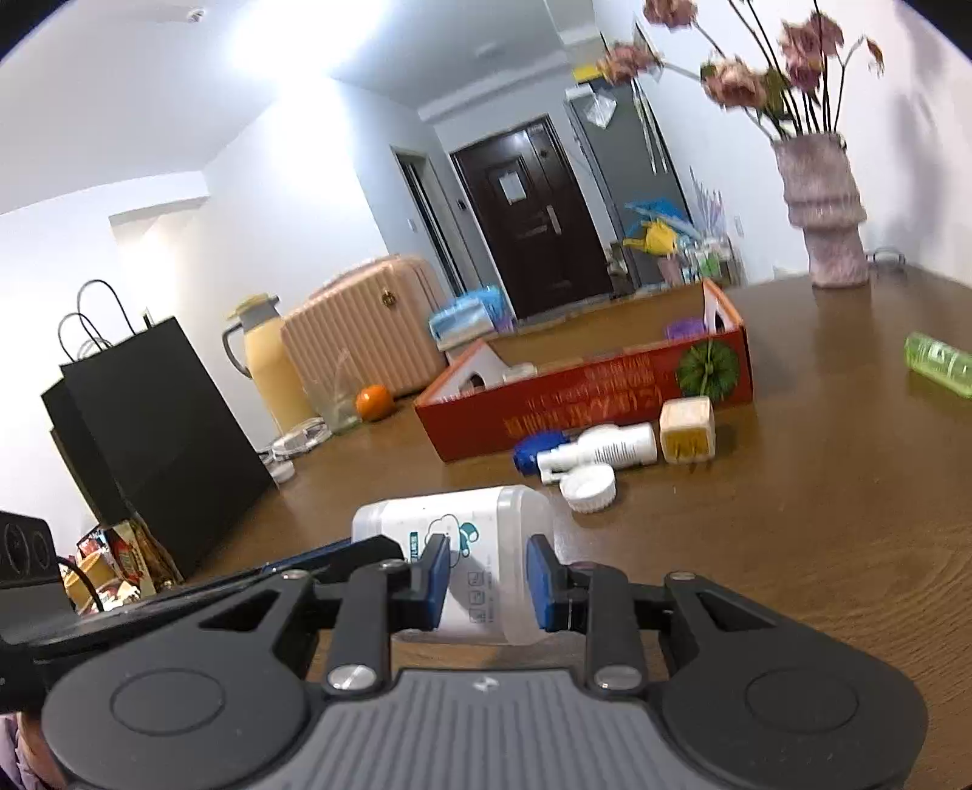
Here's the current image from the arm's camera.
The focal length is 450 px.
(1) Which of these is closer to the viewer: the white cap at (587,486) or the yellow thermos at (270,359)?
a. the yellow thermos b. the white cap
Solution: b
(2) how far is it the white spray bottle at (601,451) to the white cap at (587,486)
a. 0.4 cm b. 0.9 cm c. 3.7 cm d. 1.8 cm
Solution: c
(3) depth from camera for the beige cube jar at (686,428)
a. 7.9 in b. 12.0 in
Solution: b
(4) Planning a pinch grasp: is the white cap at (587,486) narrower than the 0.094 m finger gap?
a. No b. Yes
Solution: b
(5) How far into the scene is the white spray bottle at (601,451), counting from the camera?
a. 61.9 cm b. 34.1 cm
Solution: b
